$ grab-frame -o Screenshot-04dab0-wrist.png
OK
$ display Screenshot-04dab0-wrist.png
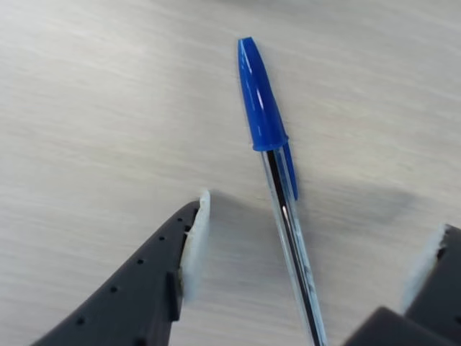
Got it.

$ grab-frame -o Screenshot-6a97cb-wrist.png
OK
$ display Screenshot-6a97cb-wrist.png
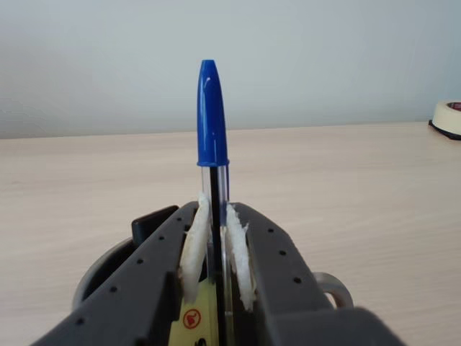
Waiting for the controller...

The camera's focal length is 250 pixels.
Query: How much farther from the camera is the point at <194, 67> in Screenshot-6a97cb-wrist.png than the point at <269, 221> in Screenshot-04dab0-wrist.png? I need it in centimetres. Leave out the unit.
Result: 42.0
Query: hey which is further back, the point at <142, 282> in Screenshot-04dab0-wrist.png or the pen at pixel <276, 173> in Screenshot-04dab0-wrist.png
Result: pen at pixel <276, 173> in Screenshot-04dab0-wrist.png
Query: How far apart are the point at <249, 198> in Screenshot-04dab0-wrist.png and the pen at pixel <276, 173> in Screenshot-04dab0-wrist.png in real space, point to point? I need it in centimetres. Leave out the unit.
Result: 1.6
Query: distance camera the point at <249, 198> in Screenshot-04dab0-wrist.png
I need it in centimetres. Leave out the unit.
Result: 11.1
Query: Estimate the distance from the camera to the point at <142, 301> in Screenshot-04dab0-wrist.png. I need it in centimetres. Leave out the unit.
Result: 6.4
